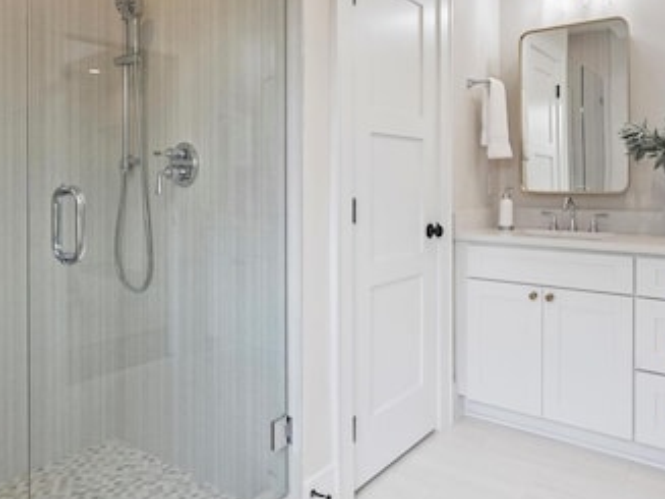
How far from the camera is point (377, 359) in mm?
2213

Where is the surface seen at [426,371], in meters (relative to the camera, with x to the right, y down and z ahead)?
(0.45, 0.55, 2.50)

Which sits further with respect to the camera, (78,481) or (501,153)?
(501,153)

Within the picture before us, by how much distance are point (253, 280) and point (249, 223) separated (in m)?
0.20

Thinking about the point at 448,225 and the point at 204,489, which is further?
the point at 448,225

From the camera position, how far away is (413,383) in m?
2.43

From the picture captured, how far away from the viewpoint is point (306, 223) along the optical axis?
6.06 ft

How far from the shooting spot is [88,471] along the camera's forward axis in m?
2.09

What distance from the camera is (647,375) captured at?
2064mm

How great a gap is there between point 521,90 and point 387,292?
1.48 metres

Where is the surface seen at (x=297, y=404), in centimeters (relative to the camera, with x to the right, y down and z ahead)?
(-9, 50, 191)

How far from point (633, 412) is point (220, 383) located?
1.64 metres

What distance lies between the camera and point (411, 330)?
7.85ft

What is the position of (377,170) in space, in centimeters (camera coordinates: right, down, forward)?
(19, -33, 212)

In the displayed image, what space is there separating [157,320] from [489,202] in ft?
5.92

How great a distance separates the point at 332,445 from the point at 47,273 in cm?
116

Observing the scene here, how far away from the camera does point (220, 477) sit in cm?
201

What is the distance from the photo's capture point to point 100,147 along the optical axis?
2.02m

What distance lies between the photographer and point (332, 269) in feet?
6.42

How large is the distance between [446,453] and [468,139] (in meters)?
1.51

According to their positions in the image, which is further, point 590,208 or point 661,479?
point 590,208
